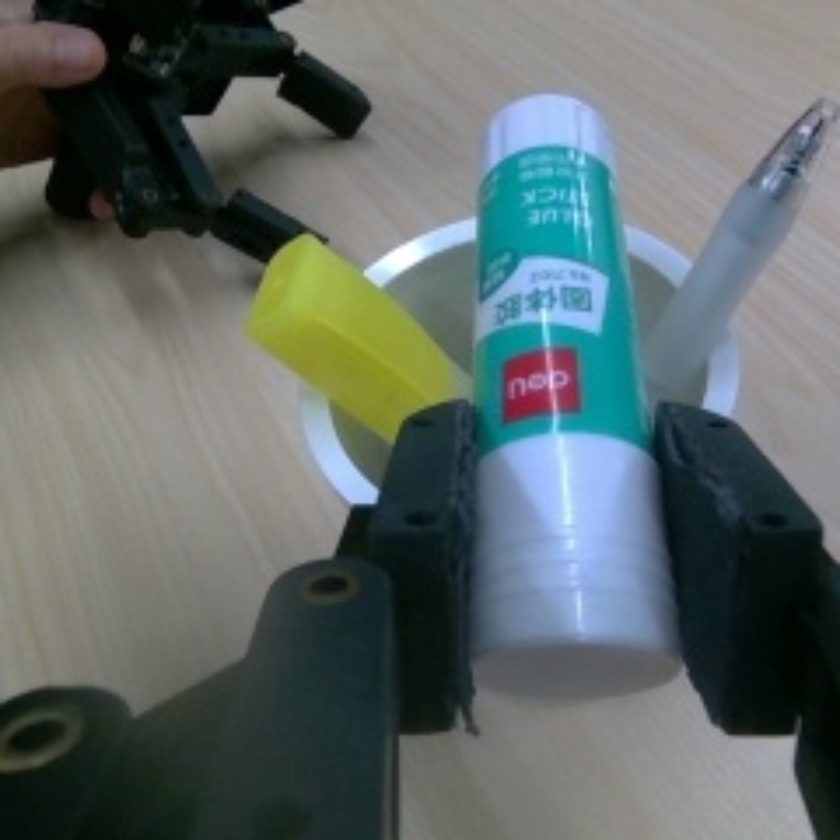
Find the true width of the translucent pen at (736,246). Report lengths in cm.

1.0

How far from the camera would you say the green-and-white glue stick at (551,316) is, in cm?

10.7

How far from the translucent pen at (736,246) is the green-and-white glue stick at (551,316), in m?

0.043

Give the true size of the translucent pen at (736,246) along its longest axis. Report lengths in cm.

5.6

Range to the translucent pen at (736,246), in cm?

13.0

